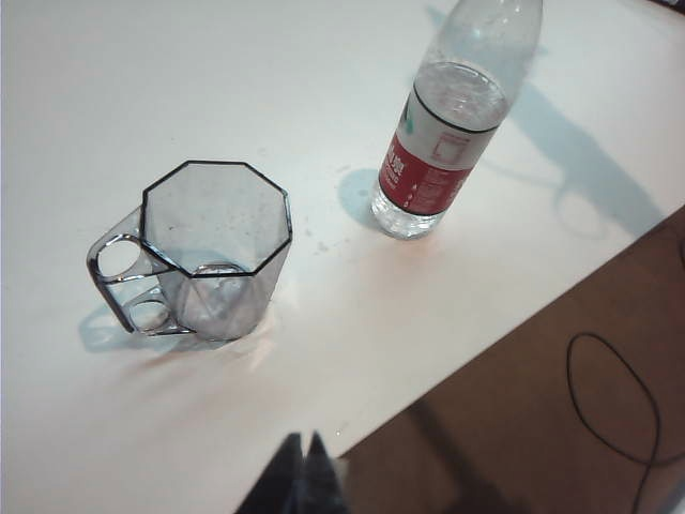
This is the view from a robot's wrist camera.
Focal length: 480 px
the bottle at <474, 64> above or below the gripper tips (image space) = Above
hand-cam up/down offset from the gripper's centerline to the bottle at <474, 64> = 1.6 inches up
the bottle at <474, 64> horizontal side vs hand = Right
